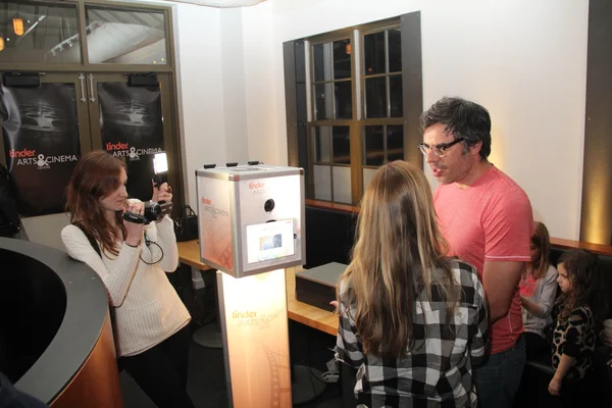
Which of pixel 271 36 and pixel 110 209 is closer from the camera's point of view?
pixel 110 209

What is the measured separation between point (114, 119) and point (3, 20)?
1268 mm

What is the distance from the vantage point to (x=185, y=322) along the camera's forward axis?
2.42 metres

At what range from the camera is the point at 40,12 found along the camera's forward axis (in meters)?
5.01

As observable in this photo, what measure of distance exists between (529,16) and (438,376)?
309cm

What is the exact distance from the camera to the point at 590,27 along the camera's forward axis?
10.9 ft

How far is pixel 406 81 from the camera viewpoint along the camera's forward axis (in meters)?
4.56

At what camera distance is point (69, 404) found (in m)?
1.12

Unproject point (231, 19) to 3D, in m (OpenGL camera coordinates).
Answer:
(-0.80, 1.97, -5.79)

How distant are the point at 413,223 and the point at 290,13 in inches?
186

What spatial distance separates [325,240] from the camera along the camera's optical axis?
16.2ft

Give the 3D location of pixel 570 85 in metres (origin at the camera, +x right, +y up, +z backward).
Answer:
(1.73, 0.78, -3.53)

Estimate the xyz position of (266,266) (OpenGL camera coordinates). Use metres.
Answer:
(-0.17, -0.27, -2.37)

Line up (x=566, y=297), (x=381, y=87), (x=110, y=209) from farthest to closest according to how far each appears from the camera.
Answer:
(x=381, y=87) → (x=566, y=297) → (x=110, y=209)

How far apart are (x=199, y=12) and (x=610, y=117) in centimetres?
415

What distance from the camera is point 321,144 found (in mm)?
5711

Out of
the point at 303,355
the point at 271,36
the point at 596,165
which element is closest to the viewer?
the point at 596,165

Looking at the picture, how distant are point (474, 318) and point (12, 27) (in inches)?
197

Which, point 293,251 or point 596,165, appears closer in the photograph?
point 293,251

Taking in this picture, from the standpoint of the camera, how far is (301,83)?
569cm

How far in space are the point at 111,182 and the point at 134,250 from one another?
36cm

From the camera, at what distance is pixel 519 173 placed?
154 inches

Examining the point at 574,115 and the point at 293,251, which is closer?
the point at 293,251
